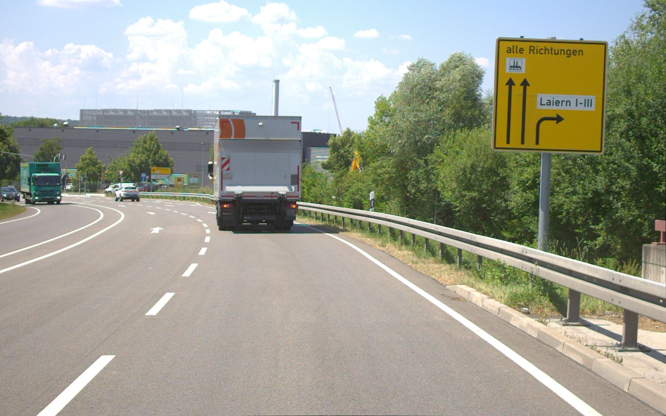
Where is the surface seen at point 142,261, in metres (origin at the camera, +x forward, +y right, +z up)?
(23.15, -3.68, -1.12)

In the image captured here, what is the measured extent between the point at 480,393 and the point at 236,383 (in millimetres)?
1892

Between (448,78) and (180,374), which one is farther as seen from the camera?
(448,78)

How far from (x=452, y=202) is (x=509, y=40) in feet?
152

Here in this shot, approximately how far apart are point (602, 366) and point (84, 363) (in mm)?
4274

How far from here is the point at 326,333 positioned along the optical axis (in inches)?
479

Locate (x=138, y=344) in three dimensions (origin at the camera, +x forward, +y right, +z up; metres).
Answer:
(11.29, -1.83, -1.33)

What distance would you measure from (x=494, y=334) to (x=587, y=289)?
1049 mm

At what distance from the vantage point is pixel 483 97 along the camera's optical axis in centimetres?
7000

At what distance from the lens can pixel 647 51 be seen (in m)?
38.2

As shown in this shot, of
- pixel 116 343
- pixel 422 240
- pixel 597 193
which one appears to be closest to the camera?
pixel 116 343

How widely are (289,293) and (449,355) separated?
6228 millimetres

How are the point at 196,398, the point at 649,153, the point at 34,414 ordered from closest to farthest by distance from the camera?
1. the point at 34,414
2. the point at 196,398
3. the point at 649,153

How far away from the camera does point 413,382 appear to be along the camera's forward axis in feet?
30.2

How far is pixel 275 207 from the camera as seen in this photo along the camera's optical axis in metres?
36.7

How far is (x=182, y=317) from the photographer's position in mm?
13509

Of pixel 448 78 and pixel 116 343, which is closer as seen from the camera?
pixel 116 343

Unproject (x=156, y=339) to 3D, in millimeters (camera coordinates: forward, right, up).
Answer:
(11602, -1697, -1317)

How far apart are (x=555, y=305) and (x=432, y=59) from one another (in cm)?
5820

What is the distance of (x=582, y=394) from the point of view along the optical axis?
8.66 meters

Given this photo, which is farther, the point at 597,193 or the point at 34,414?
the point at 597,193

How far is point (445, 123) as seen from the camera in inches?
2694

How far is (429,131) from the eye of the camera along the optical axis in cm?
6873
